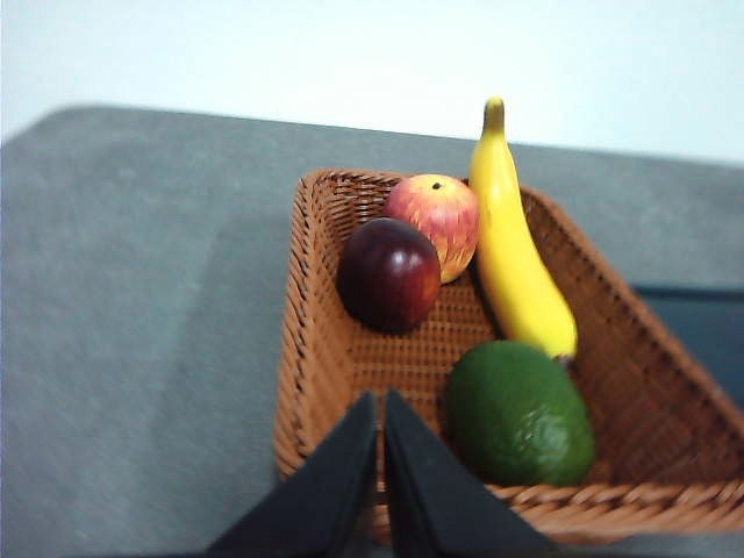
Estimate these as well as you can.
1. How far should the end effector advance along its axis to be level with the red-yellow apple @ (437, 204)? Tell me briefly.
Around 236 mm to go.
2. is the woven basket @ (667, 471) on the gripper's right side
Yes
3. What is the depth gap between the gripper fingertips and the woven basket, along the approach direction only? Answer in a sentence.
The woven basket is 87 mm ahead.
